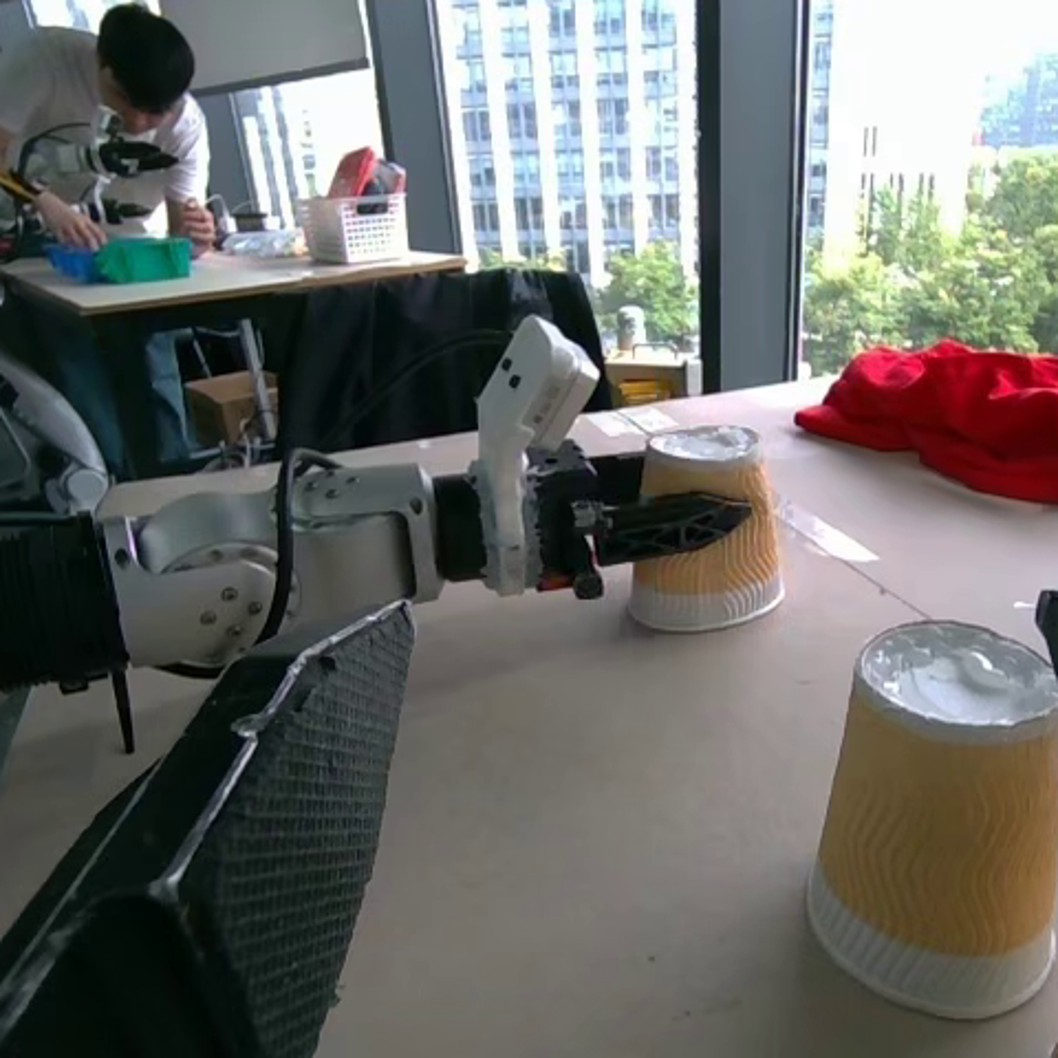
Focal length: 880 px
- Is the paper cup @ (x=931, y=893) small enough across to fit a 3 centimeters opening?
- nope
- Give the true size of the paper cup @ (x=931, y=893) along its longest axis. Reply in plain English.
- In real life, the paper cup @ (x=931, y=893) is about 10.3 centimeters long.
